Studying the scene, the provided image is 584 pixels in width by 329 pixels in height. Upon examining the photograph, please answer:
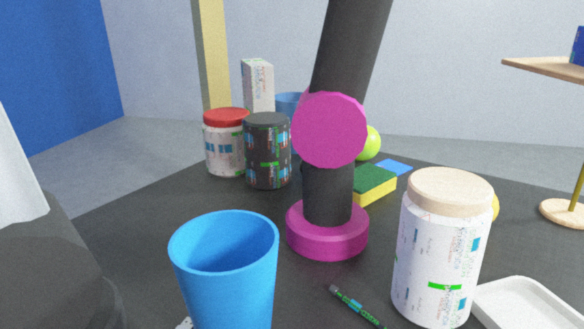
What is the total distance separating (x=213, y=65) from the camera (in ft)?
5.727

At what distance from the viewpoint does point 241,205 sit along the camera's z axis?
0.542 m

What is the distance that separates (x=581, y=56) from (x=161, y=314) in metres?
0.588

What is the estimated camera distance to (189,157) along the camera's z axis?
270.3 cm

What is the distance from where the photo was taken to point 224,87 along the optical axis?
1837 millimetres

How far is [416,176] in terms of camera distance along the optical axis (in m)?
0.320

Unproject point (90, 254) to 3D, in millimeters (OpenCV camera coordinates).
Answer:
(-145, 65, 265)

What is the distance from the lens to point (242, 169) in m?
0.626

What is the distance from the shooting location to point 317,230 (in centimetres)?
42.2

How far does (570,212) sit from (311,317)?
0.392 metres

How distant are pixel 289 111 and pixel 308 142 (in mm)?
311

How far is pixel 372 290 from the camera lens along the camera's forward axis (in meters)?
0.382

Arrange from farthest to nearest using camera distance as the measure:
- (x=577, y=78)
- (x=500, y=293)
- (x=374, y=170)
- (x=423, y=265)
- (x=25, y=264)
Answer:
1. (x=374, y=170)
2. (x=577, y=78)
3. (x=500, y=293)
4. (x=423, y=265)
5. (x=25, y=264)

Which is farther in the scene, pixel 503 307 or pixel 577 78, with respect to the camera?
pixel 577 78

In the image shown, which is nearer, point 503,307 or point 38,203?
point 38,203

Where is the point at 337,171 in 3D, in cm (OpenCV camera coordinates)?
(4.9, 0.7, 39.8)

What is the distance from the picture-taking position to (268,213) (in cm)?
52.1

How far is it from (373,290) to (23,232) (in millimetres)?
307

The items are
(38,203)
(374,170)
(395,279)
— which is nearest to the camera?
(38,203)

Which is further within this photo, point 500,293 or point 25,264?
point 500,293

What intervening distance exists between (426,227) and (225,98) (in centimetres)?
167.0

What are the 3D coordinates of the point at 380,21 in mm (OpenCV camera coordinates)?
(81, -131, 339)

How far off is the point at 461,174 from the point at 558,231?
0.254 m
